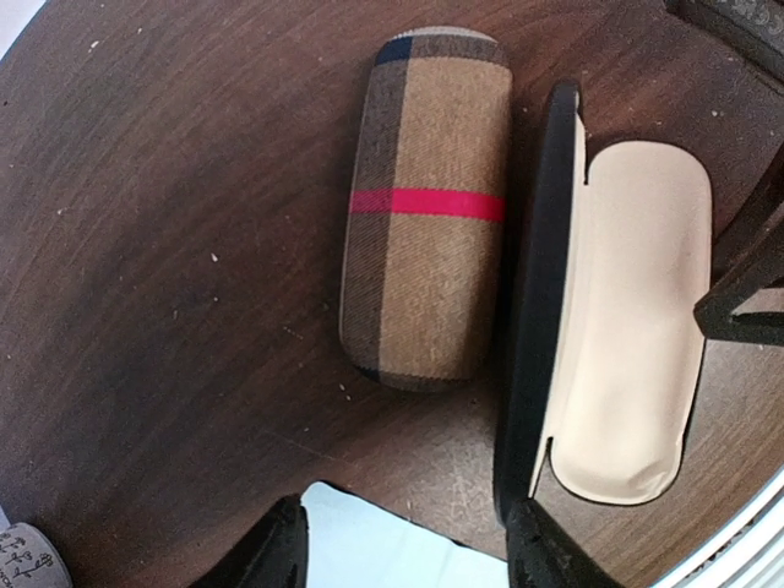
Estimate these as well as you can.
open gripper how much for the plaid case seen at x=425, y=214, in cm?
5.8
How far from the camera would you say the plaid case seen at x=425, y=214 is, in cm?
14.5
